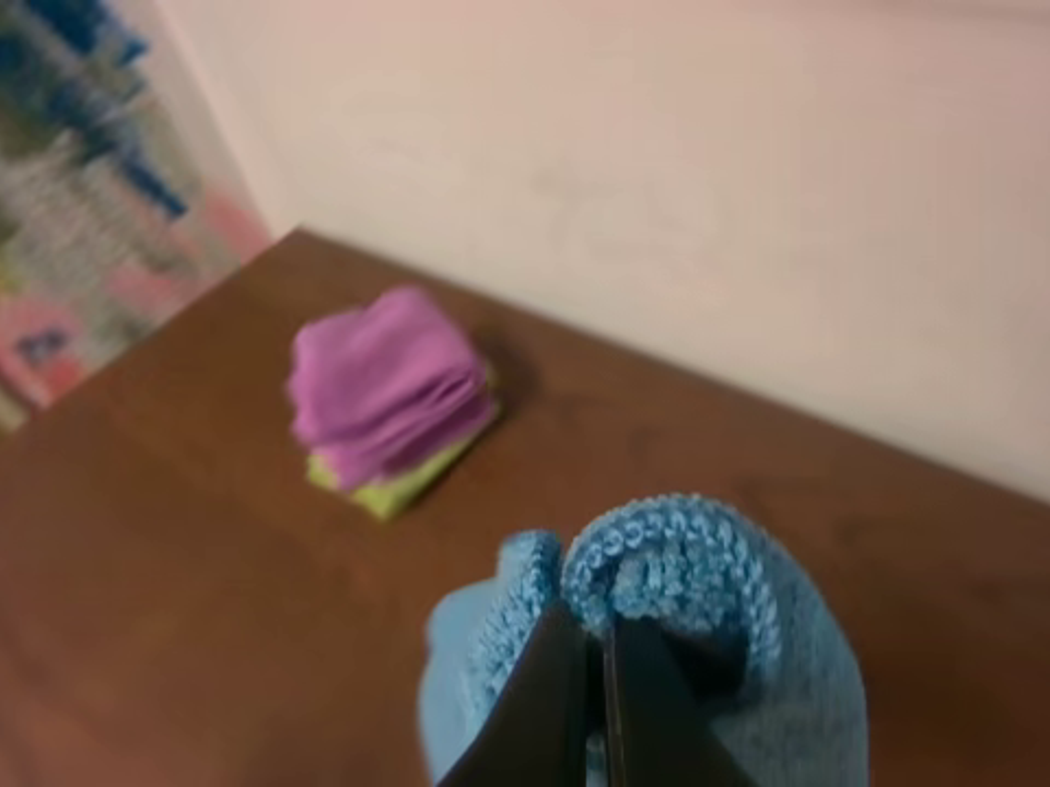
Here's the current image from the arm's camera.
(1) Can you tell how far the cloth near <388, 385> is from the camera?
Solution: 61.9 centimeters
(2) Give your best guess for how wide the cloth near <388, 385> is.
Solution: 16.6 centimeters
